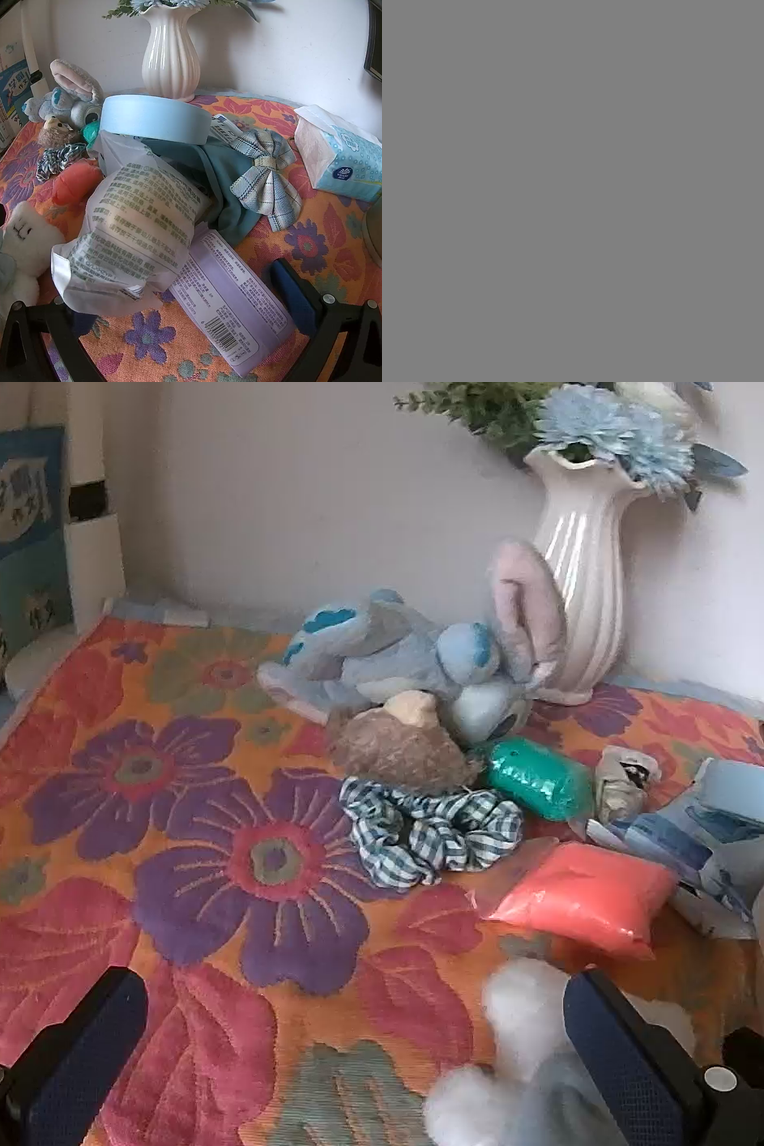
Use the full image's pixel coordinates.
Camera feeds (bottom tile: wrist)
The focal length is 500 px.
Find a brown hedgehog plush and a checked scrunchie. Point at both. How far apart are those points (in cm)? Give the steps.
Brown hedgehog plush: at (398, 753), depth ≈ 18.7 cm
Checked scrunchie: at (427, 834), depth ≈ 18.3 cm
Difference in the image plane ≈ 3.2 cm
Depth difference = 18.7 − 18.3 = 0.4 cm
Straight-line distance = √(difference in the image plane² + depth difference²) = √(3.2² + 0.4²) = 3.2 cm
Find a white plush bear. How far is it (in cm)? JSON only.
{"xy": [528, 1130], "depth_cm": 9.2}
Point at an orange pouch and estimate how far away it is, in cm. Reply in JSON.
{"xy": [581, 895], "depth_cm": 15.9}
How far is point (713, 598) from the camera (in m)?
0.351
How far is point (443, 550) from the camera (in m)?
0.363
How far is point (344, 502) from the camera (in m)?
0.342
